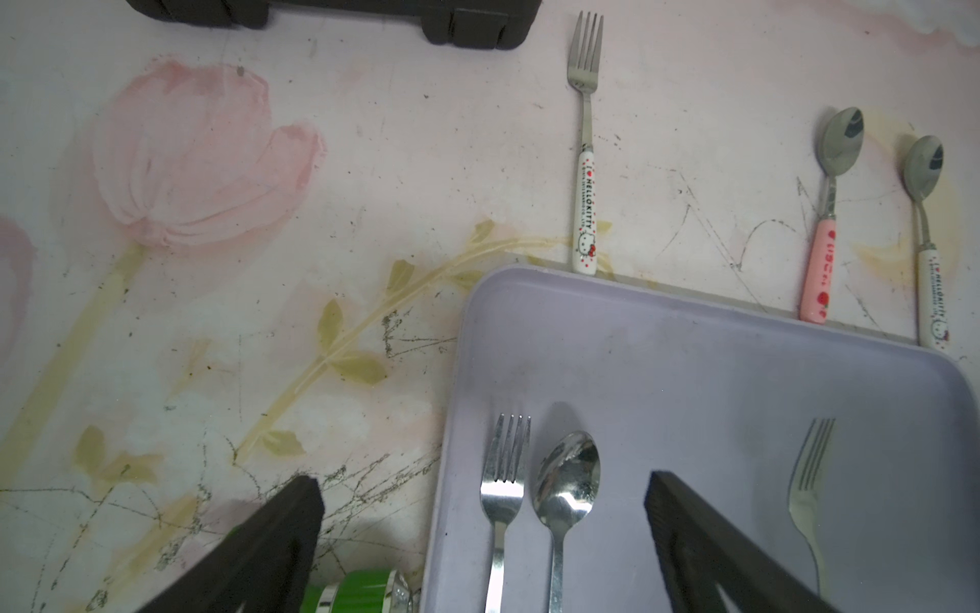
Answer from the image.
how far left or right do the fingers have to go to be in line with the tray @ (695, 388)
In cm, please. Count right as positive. 13.6
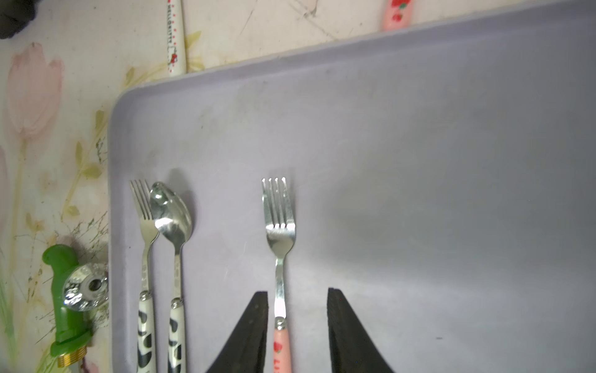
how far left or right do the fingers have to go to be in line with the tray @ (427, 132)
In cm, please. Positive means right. 8.3
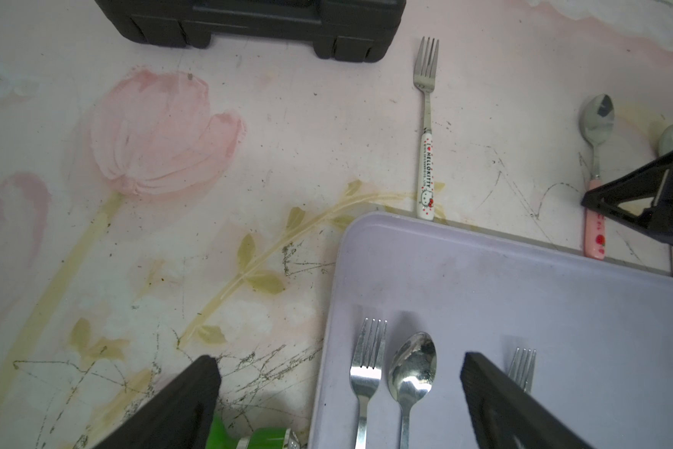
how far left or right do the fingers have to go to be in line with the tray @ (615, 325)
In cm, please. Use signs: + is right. 26.0
